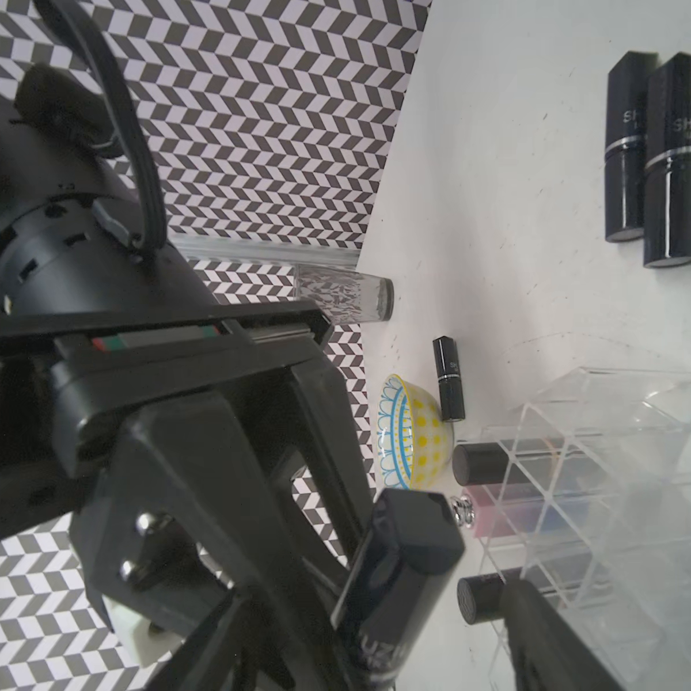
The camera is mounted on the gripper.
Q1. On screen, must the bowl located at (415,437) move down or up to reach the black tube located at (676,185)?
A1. up

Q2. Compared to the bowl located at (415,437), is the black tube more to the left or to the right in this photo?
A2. right

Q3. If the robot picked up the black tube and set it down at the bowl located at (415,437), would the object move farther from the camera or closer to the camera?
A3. farther

